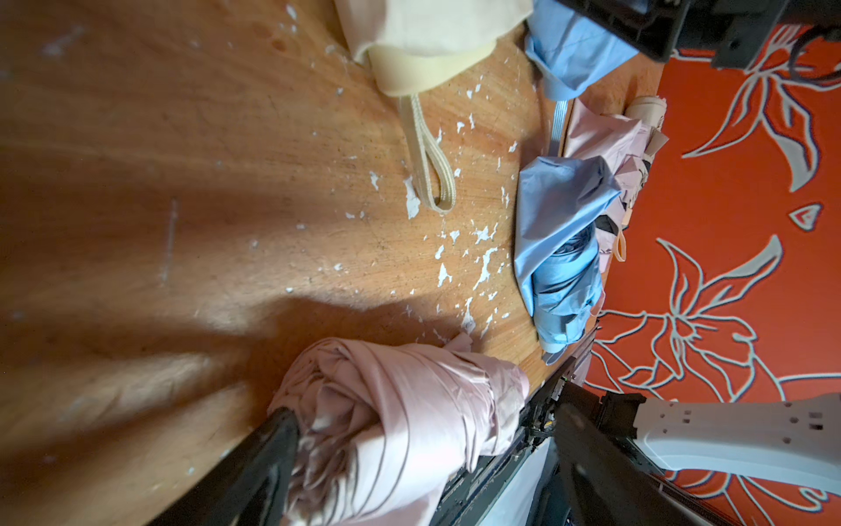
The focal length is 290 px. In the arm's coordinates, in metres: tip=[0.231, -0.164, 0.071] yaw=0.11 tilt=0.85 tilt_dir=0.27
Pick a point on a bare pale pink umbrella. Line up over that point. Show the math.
Bare pale pink umbrella: pixel (392, 423)
Spot straight below the gripper: (390, 393)
Gap right in the image ≈ -0.005 m
Gap up in the image ≈ -0.006 m
Image right, in the arm's axes = (cos(yaw), sin(yaw)) = (cos(0.11), sin(0.11)) = (0.994, 0.110)
Image up, in the arm's axes = (-sin(yaw), cos(yaw)) = (-0.110, 0.994)
Move = gap right · image right + gap up · image up = -0.005 · (0.994, 0.110) + (-0.006) · (-0.110, 0.994) = (-0.004, -0.007) m
Goal = tip + move = (0.231, -0.164) + (-0.004, -0.007) = (0.227, -0.171) m
Distance to move = √((-0.004)² + (-0.007)²) = 0.008 m
Lined up before moving (within 0.02 m)? 0.008 < 0.02, so yes
